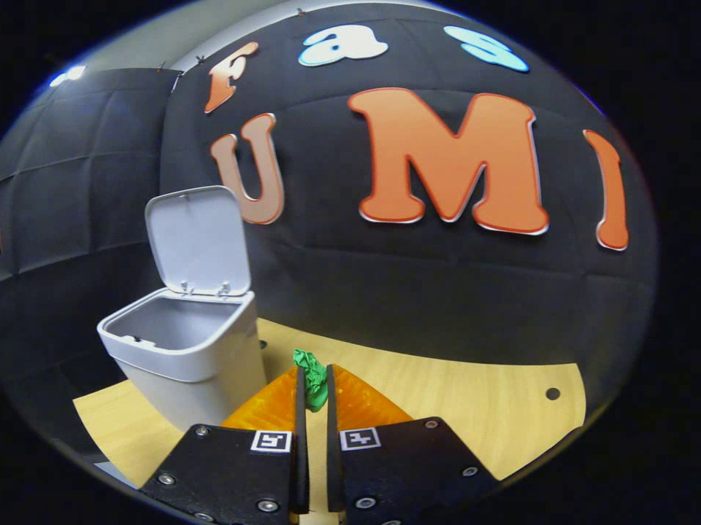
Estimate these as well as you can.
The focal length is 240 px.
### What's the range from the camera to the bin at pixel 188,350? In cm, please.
Roughly 17.6cm.

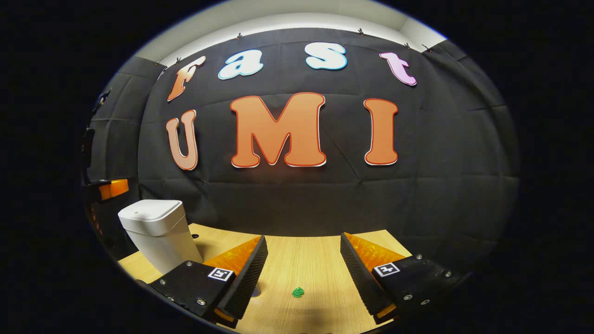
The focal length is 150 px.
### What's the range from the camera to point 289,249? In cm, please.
Roughly 52.9cm.

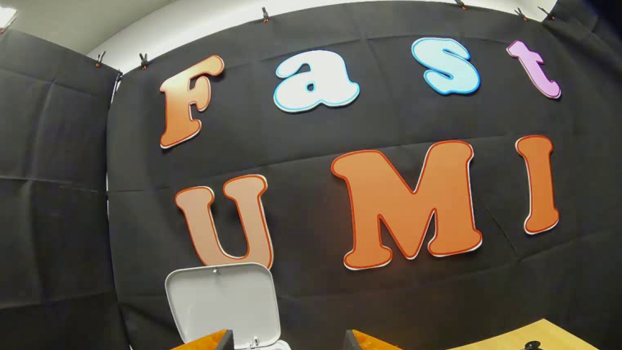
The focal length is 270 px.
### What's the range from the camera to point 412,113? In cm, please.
Roughly 67.3cm.

